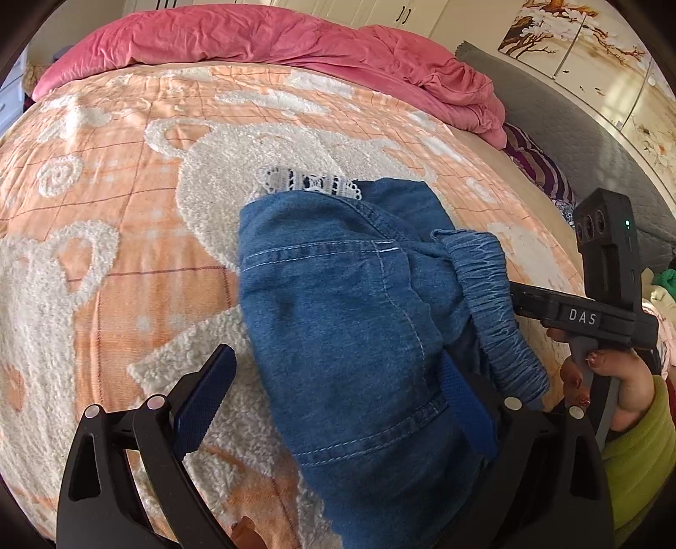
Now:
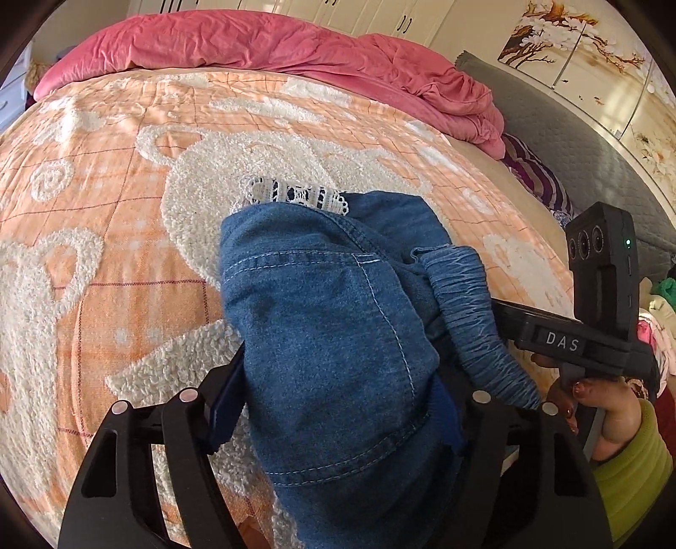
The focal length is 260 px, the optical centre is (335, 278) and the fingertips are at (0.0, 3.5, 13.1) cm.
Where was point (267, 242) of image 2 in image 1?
[288, 232]
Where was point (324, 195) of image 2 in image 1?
[338, 183]
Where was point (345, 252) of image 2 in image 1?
[365, 239]
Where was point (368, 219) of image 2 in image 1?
[380, 206]
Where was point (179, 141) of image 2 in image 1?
[189, 133]
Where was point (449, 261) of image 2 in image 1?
[472, 246]
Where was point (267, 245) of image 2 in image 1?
[288, 237]
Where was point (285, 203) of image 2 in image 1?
[302, 191]
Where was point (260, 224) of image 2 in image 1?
[280, 213]
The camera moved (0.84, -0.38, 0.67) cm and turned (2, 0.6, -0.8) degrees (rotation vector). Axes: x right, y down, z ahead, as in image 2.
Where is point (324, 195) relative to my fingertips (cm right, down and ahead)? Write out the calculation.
Same point in image 1: (338, 183)
Lens distortion: too large to triangulate
Depth by eye ~ 15.5 cm
Right of the camera ~ -0.7 cm
Down from the camera ~ -5.1 cm
Offset = (right, down, depth) - fingertips = (-0.7, -5.1, 15.5) - (0.0, 3.5, 13.1) = (-0.7, -8.6, 2.4) cm
Would the fingertips close on that exact spot? no
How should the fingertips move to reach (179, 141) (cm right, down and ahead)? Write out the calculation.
Same point in image 1: (189, 133)
Lens distortion: too large to triangulate
Depth by eye ~ 20.2 cm
Right of the camera ~ -15.8 cm
Down from the camera ~ -14.0 cm
Offset = (right, down, depth) - fingertips = (-15.8, -14.0, 20.2) - (0.0, 3.5, 13.1) = (-15.8, -17.5, 7.1) cm
Would the fingertips close on that exact spot? no
